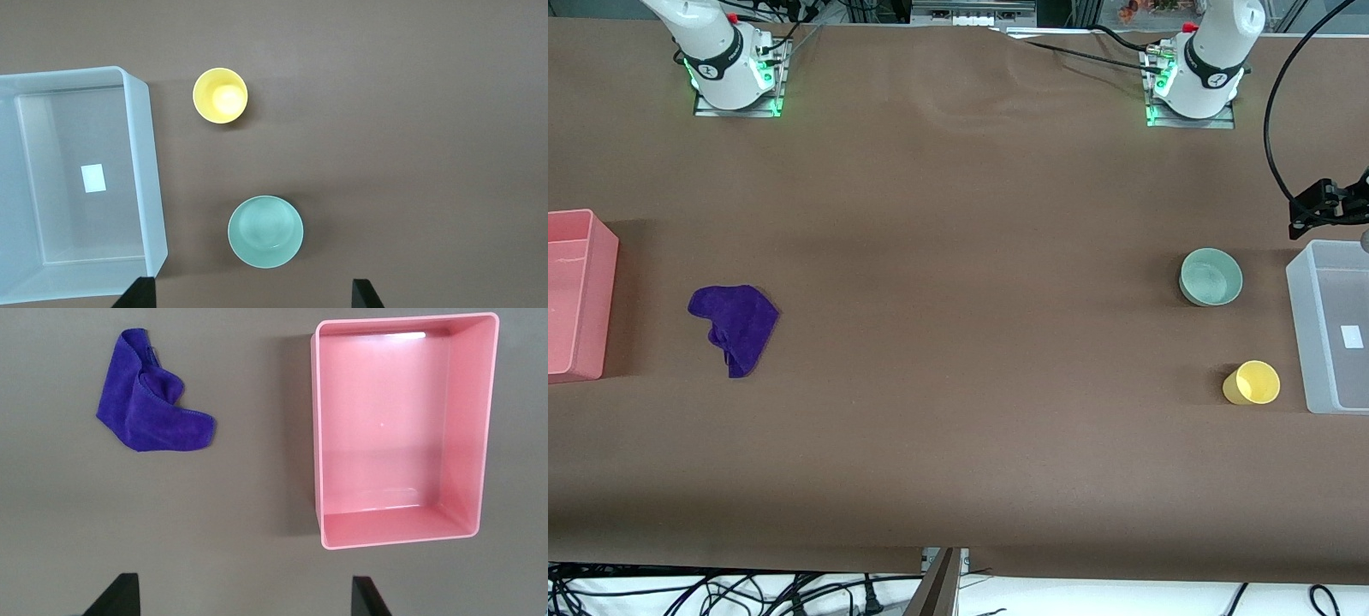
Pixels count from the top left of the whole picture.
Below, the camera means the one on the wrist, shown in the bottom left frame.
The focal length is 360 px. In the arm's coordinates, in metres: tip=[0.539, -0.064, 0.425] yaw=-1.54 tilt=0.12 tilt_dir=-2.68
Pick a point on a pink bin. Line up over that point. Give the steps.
Pink bin: at (319, 432)
Spot straight below the gripper: (249, 428)
Offset right in the picture ≈ 0.096 m
Offset up in the picture ≈ 0.007 m
Picture right, in the arm's axes = (cos(yaw), sin(yaw)) = (cos(-1.54), sin(-1.54)) = (0.031, -1.000)
Picture up, in the arm's axes = (-sin(yaw), cos(yaw)) = (1.000, 0.031)
Move = offset right × picture right + offset up × picture up = 0.096 × (0.031, -1.000) + 0.007 × (1.000, 0.031) = (0.010, -0.096) m
Target = tip + move = (0.539, -0.064) + (0.010, -0.096) = (0.549, -0.160) m
Distance to move = √(0.010² + (-0.096)²) = 0.097 m
Lined up before the move (within 0.02 m)? 0.097 ≥ 0.02, so no
